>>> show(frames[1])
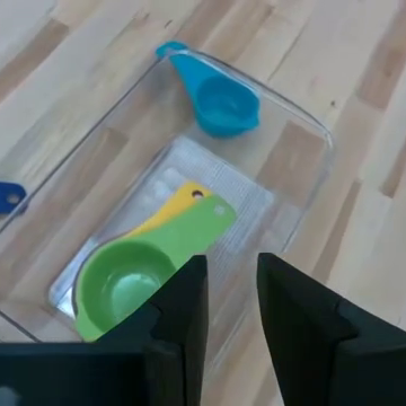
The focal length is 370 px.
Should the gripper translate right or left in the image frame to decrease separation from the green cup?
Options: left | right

left

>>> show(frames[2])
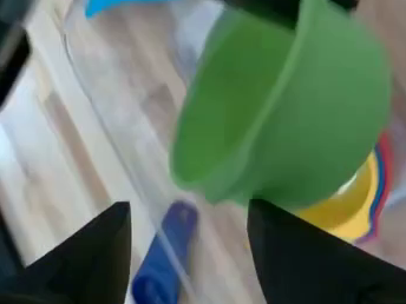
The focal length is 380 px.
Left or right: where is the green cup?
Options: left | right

right

